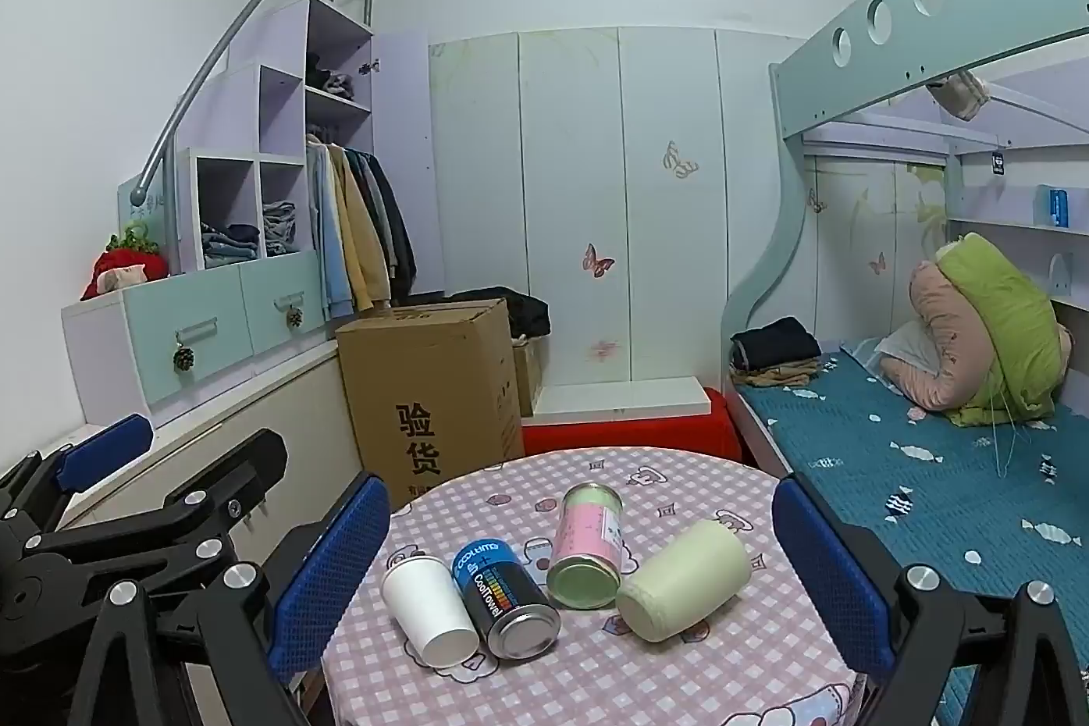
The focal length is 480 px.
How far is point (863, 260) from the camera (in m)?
1.773
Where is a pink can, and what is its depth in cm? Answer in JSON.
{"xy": [585, 575], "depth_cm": 39.5}
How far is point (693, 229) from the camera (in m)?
1.808
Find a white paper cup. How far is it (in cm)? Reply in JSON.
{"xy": [421, 592], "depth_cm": 35.5}
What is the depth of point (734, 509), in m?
0.540
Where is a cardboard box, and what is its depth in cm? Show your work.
Position in the image: (524, 350)
Opposite edges: (526, 416), (527, 340)
Apparent span = √((527 − 526)² + (416 − 340)²) = 76 px
True span ≈ 26.9 cm
Depth = focal length × true span ÷ apparent span = 480 × 26.9 ÷ 76 = 169.9 cm
